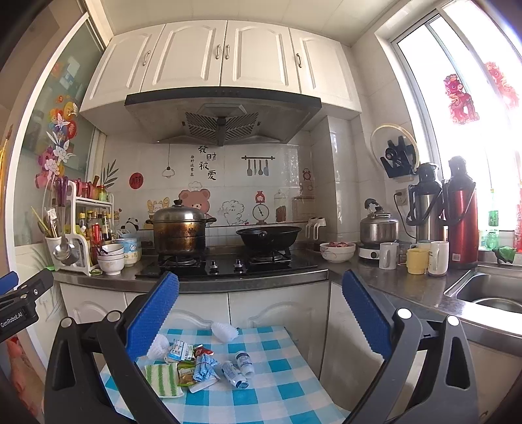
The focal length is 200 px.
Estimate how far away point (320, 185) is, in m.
1.243
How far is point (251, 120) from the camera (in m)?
0.985
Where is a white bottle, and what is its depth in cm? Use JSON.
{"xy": [243, 361], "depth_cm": 43.3}
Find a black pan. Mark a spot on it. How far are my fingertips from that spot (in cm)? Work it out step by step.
Where the fingertips would meet: at (264, 271), depth ≈ 12.9 cm
Black pan: at (278, 237), depth ≈ 87.5 cm
Ahead = object depth − fingertip depth = 87.5 − 12.9 = 74.6 cm
Right of the fingertips ≈ 6.7 cm
Down from the fingertips ≈ 5.8 cm
Distance = √(ahead² + right² + down²) = √(74.6² + 6.7² + 5.8²) = 75.1 cm
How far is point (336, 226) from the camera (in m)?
1.082
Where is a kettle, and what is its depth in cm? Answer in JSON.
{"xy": [424, 196], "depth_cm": 62.7}
